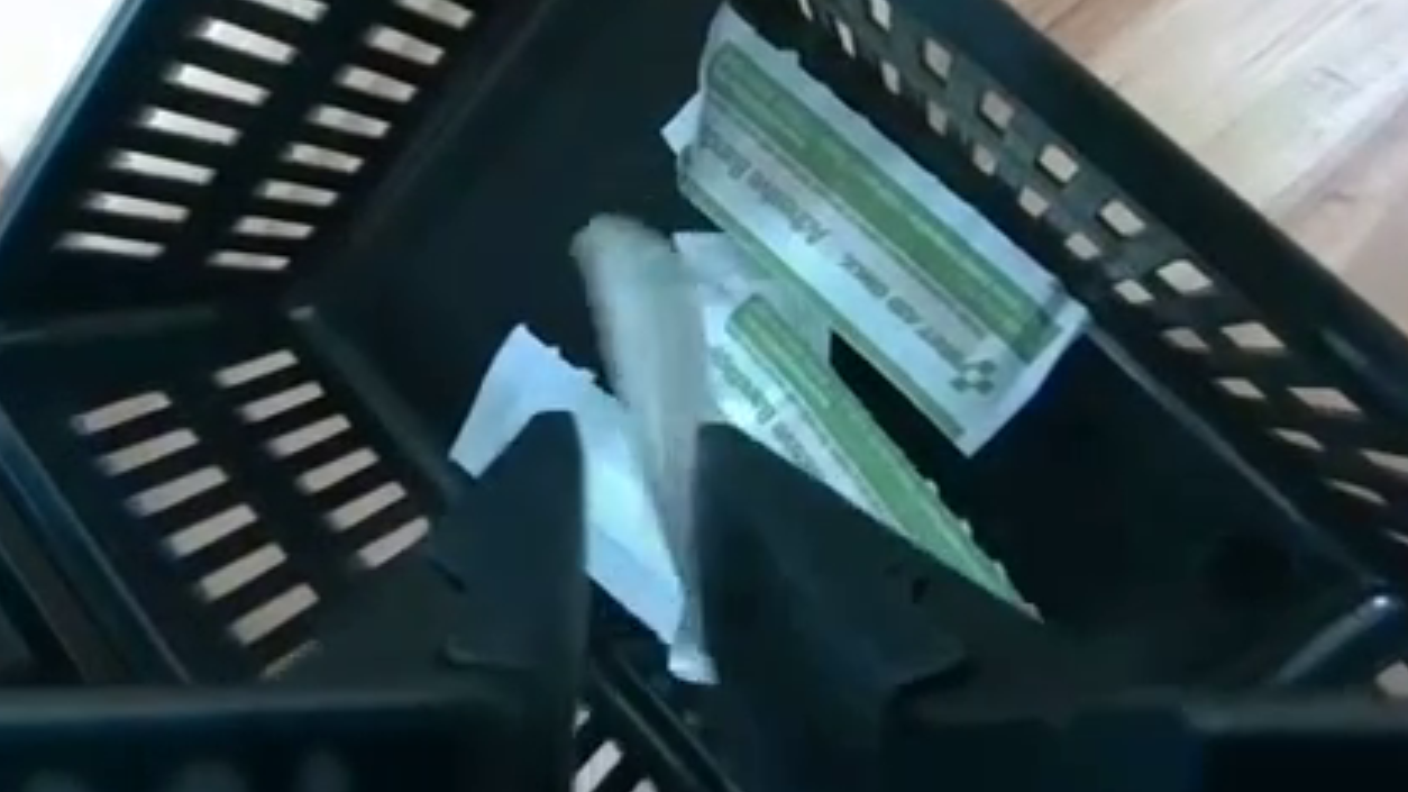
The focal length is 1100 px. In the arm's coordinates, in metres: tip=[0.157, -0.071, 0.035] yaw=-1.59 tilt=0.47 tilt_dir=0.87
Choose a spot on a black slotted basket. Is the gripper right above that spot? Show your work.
Black slotted basket: pixel (234, 99)
Spot straight below the gripper: (720, 408)
Error right in the picture ≈ -0.058 m
Error up in the picture ≈ 0.040 m
Picture right, in the arm's axes = (cos(yaw), sin(yaw)) = (cos(-1.59), sin(-1.59)) = (-0.019, -1.000)
Picture up, in the arm's axes = (-sin(yaw), cos(yaw)) = (1.000, -0.019)
Move = error right × picture right + error up × picture up = -0.058 × (-0.019, -1.000) + 0.040 × (1.000, -0.019) = (0.041, 0.057) m
New position = tip + move = (0.157, -0.071) + (0.041, 0.057) = (0.198, -0.014) m
Distance to move = √(0.041² + 0.057²) = 0.070 m
Lined up (within 0.02 m)? 0.070 ≥ 0.02, so no
